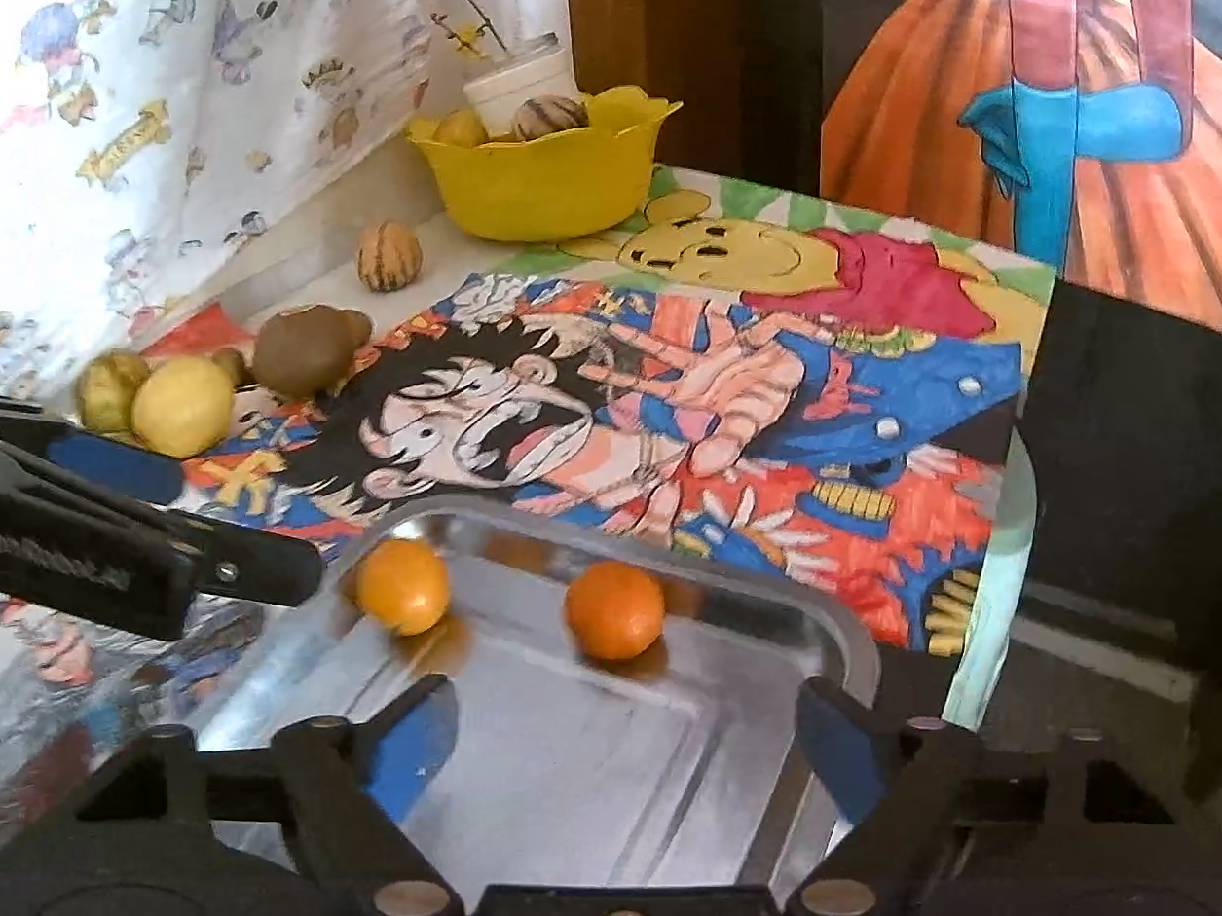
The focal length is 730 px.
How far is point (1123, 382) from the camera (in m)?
0.716
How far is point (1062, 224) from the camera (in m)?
0.647
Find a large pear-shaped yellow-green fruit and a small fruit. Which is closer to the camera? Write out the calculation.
Large pear-shaped yellow-green fruit: pixel (182, 412), depth ≈ 33.0 cm
Small fruit: pixel (615, 605), depth ≈ 23.3 cm
Comparison: 23.3 < 33.0
Closer to the camera: small fruit
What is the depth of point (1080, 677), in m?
0.907
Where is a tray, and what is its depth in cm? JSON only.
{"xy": [658, 768], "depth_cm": 21.1}
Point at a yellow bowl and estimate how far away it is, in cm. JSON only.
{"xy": [572, 183], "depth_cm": 47.8}
